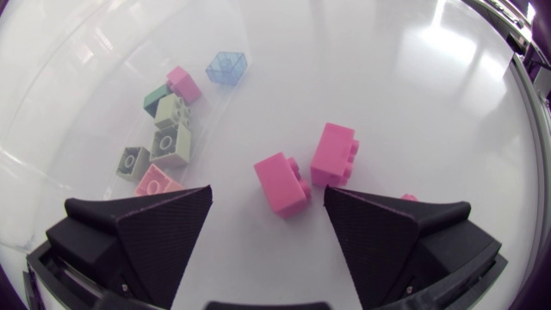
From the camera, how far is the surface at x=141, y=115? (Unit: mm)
223
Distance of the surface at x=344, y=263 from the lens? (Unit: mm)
98
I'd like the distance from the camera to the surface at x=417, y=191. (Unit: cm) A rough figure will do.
11
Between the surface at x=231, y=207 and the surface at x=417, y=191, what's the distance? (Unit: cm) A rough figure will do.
14
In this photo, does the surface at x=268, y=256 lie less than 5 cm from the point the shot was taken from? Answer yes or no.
no
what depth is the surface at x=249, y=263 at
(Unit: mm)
113
